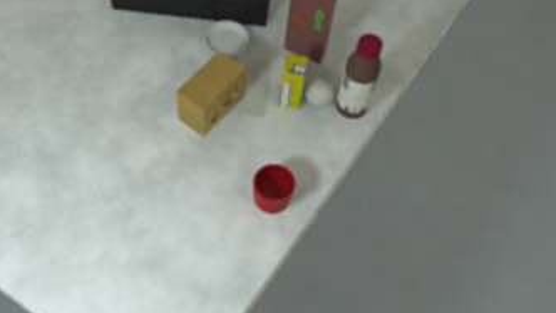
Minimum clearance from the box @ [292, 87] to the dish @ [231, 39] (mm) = 79
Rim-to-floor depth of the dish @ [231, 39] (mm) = 8
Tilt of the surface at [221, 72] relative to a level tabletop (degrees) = 0
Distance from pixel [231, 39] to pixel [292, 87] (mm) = 147
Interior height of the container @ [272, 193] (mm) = 33
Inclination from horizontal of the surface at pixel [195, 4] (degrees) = 90
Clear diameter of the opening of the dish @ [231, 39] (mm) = 60
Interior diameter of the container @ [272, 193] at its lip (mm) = 47
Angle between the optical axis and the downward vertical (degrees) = 31
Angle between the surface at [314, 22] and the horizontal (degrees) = 90
